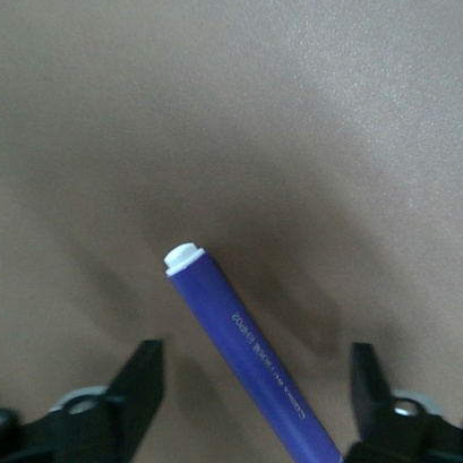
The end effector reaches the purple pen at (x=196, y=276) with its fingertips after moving 18mm to the left, 38mm up and 17mm back.
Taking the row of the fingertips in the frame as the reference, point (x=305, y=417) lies below it.
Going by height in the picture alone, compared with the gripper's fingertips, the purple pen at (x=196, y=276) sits higher.
